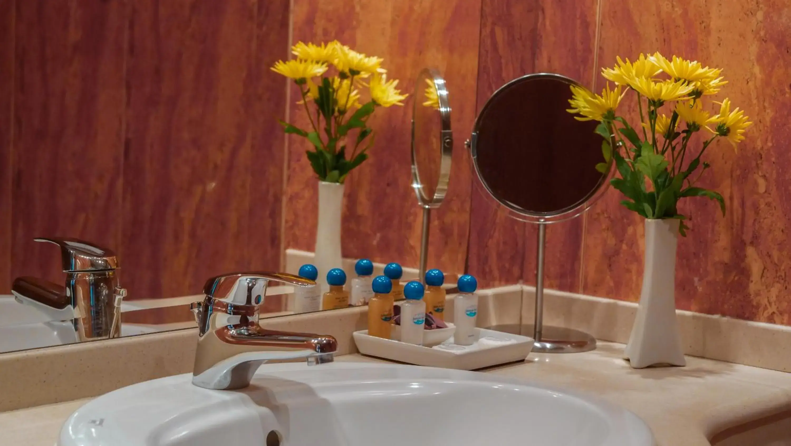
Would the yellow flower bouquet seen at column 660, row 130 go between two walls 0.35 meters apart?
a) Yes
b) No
a) Yes
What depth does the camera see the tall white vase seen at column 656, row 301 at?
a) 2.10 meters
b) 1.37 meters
b) 1.37 meters
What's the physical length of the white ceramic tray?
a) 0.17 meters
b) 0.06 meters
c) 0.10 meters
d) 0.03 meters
a) 0.17 meters
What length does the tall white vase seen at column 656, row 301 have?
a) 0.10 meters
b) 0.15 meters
b) 0.15 meters
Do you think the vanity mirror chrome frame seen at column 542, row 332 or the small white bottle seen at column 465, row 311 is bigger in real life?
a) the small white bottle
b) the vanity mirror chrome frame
b) the vanity mirror chrome frame
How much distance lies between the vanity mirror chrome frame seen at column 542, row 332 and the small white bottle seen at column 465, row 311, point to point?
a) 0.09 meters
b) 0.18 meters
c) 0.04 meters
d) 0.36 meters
b) 0.18 meters
